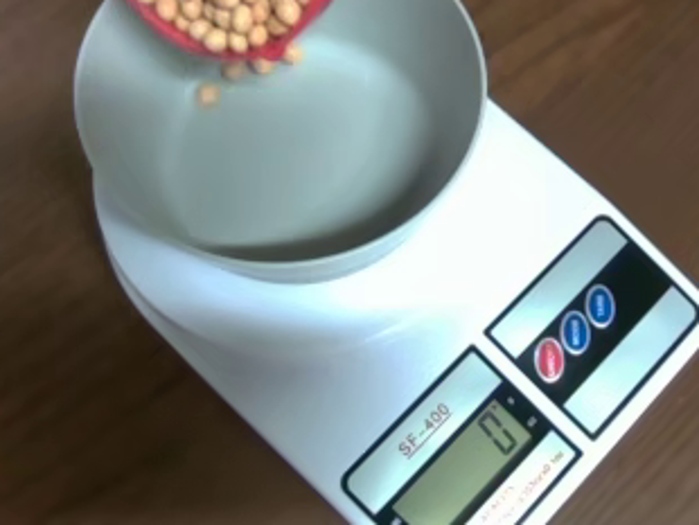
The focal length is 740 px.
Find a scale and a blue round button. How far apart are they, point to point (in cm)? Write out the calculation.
Scale: pixel (445, 377), depth ~ 25.7 cm
Blue round button: pixel (600, 307), depth ~ 27.2 cm
Offset across the image ~ 6.3 cm
Depth offset = 27.2 - 25.7 = 1.5 cm
Total distance = sqrt(offset across the image**2 + depth offset**2) = sqrt(6.3**2 + 1.5**2) = 6.5 cm
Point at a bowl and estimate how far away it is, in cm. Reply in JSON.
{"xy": [289, 176], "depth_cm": 25.2}
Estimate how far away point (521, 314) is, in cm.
26.7
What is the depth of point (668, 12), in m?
0.34
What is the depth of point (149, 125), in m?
0.24
